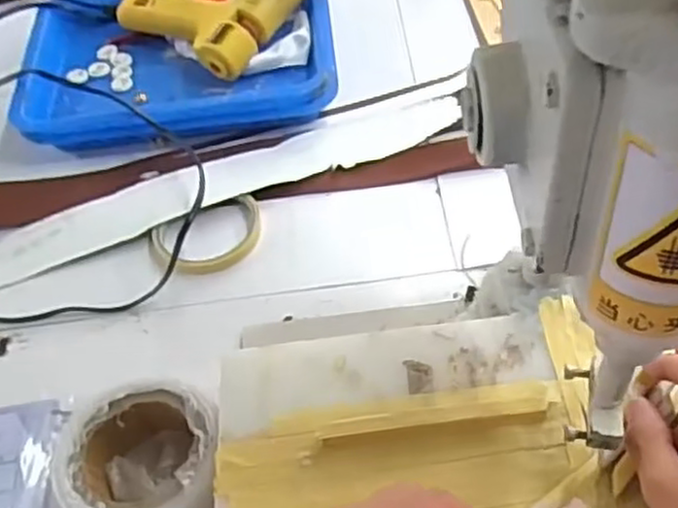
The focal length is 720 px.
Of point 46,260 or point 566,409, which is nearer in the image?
point 566,409

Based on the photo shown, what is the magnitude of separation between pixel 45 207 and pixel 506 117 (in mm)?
500

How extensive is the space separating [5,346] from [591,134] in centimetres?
48.6

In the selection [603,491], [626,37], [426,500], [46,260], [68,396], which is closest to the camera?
[626,37]

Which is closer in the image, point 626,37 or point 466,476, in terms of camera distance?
point 626,37

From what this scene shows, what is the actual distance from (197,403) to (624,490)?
0.258m

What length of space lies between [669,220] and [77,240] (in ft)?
1.643

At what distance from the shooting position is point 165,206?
62.3cm

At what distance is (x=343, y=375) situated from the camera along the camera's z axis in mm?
440

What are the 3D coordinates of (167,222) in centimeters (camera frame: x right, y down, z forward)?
(-13.8, -2.3, 61.2)

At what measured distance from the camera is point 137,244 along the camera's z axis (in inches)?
23.76

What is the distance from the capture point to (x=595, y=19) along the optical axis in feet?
0.607

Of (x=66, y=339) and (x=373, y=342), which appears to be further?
(x=66, y=339)

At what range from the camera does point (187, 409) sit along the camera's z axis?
0.451 meters

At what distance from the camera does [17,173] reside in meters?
0.664

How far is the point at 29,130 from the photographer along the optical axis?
0.665 metres

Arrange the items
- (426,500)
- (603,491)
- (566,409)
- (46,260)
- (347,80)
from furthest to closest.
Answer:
(347,80)
(46,260)
(566,409)
(603,491)
(426,500)

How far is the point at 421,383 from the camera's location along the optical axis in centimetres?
42.7

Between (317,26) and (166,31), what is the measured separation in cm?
14.5

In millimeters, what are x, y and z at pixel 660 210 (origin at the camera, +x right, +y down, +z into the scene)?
(99, -13, 215)

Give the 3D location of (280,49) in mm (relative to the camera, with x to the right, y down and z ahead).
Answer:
(-51, -187, 699)

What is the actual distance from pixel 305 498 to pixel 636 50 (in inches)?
11.71

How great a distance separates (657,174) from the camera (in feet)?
0.679
